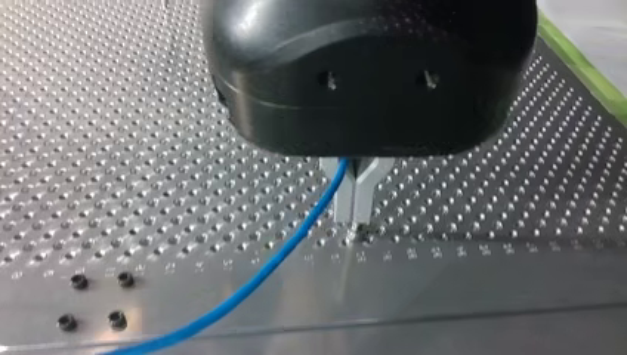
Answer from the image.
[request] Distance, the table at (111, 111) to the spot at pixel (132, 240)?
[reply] 17.5 cm.
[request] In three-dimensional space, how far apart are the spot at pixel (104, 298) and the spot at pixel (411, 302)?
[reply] 20.8 cm.
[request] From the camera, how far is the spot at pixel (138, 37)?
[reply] 56.4 cm.
